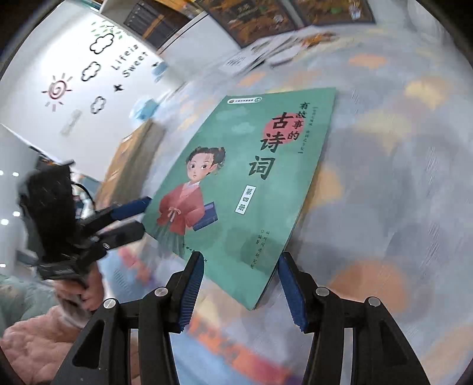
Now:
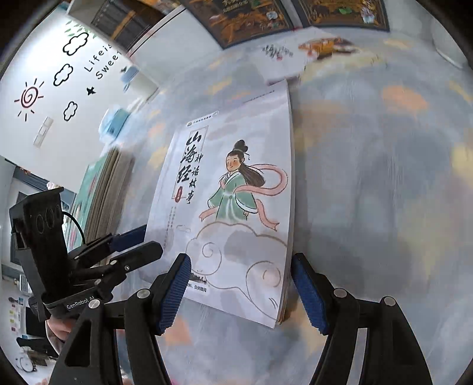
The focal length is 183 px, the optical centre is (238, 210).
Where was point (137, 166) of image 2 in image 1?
[167, 133]
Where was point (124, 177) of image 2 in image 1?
[155, 141]
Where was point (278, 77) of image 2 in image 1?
[277, 62]
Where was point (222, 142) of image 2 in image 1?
[234, 101]
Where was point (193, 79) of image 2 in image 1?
[215, 71]
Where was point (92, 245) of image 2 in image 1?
moved
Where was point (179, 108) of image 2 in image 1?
[204, 91]
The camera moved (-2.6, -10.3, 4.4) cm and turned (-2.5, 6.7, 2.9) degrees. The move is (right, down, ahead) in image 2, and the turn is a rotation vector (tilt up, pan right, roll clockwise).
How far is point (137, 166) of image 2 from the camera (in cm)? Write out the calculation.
Match in image 1: (167, 133)
Lens distortion: too large to triangulate
Estimated depth ≈ 30.5 cm
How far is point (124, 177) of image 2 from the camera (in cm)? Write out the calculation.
Match in image 1: (155, 141)
Lens distortion: too large to triangulate
Estimated depth ≈ 29.8 cm
